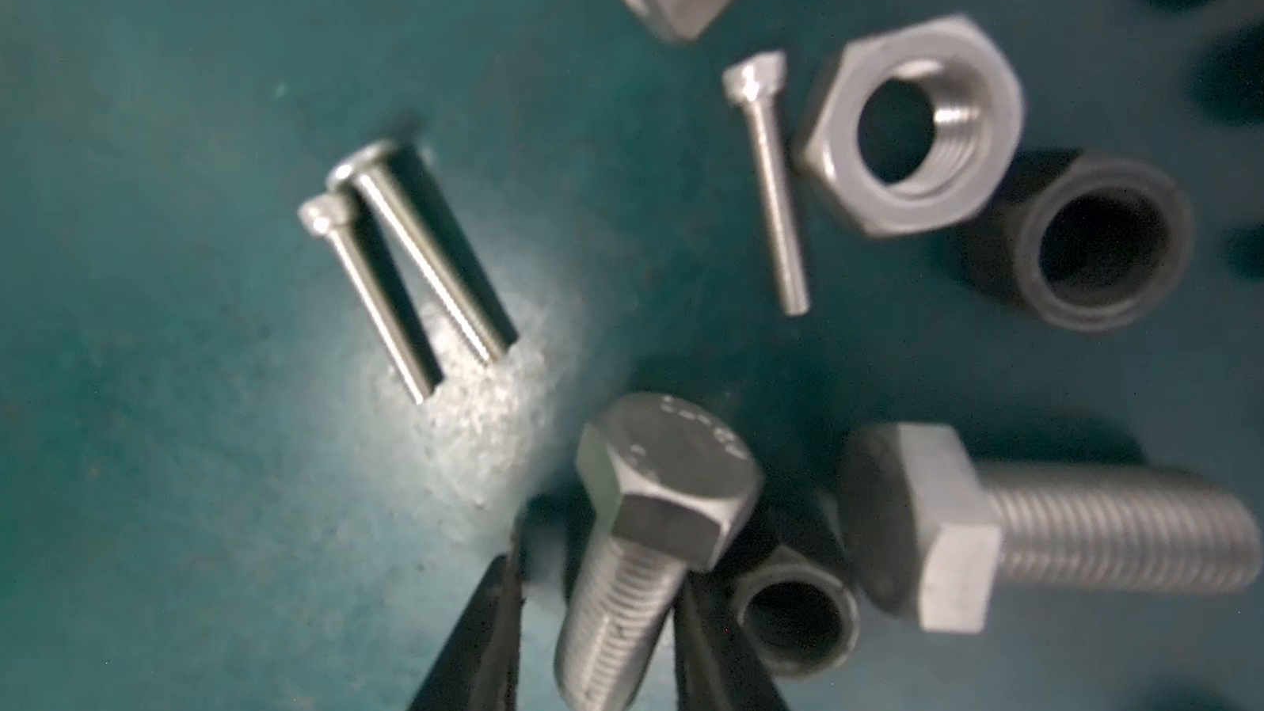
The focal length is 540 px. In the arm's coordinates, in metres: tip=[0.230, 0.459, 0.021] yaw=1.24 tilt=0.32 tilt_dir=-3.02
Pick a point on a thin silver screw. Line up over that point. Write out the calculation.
Thin silver screw: at (360, 170)
Where the gripper would land: (583, 587)
Error right in the picture ≈ -0.034 m
Error up in the picture ≈ 0.068 m
Picture right, in the arm's axes = (cos(yaw), sin(yaw)) = (cos(1.24), sin(1.24)) = (0.325, 0.946)
Picture up, in the arm's axes = (-sin(yaw), cos(yaw)) = (-0.946, 0.325)
Move = error right × picture right + error up × picture up = -0.034 × (0.325, 0.946) + 0.068 × (-0.946, 0.325) = (-0.075, -0.010) m
Goal = tip + move = (0.230, 0.459) + (-0.075, -0.010) = (0.155, 0.449) m
Length of the move = √((-0.075)² + (-0.010)²) = 0.076 m
Lined up to begin with (within 0.02 m)? 0.076 ≥ 0.02, so no
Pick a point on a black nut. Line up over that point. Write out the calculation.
Black nut: at (1079, 243)
Where the gripper would land: (583, 587)
Error right in the picture ≈ 0.073 m
Error up in the picture ≈ 0.057 m
Picture right, in the arm's axes = (cos(yaw), sin(yaw)) = (cos(1.24), sin(1.24)) = (0.325, 0.946)
Picture up, in the arm's axes = (-sin(yaw), cos(yaw)) = (-0.946, 0.325)
Move = error right × picture right + error up × picture up = 0.073 × (0.325, 0.946) + 0.057 × (-0.946, 0.325) = (-0.030, 0.088) m
Goal = tip + move = (0.230, 0.459) + (-0.030, 0.088) = (0.200, 0.547) m
Length of the move = √((-0.030)² + 0.088²) = 0.093 m
Lined up to begin with (within 0.02 m)? 0.093 ≥ 0.02, so no
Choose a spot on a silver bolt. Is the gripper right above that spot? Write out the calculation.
Silver bolt: at (756, 77)
Where the gripper would land: (583, 587)
Error right in the picture ≈ 0.026 m
Error up in the picture ≈ 0.080 m
Picture right, in the arm's axes = (cos(yaw), sin(yaw)) = (cos(1.24), sin(1.24)) = (0.325, 0.946)
Picture up, in the arm's axes = (-sin(yaw), cos(yaw)) = (-0.946, 0.325)
Move = error right × picture right + error up × picture up = 0.026 × (0.325, 0.946) + 0.080 × (-0.946, 0.325) = (-0.067, 0.051) m
Goal = tip + move = (0.230, 0.459) + (-0.067, 0.051) = (0.163, 0.510) m
Length of the move = √((-0.067)² + 0.051²) = 0.084 m
Lined up (within 0.02 m)? 0.084 ≥ 0.02, so no
